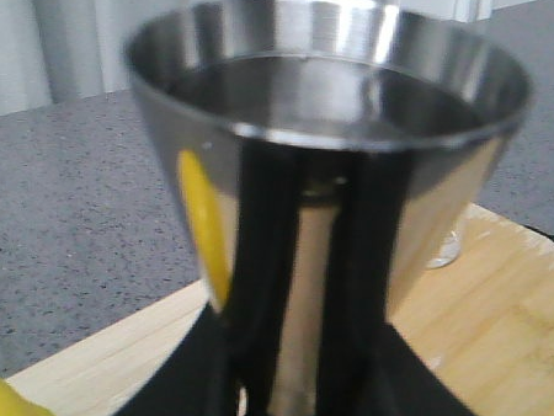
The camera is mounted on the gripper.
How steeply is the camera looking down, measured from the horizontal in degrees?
33°
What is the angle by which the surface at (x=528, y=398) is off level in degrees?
1°
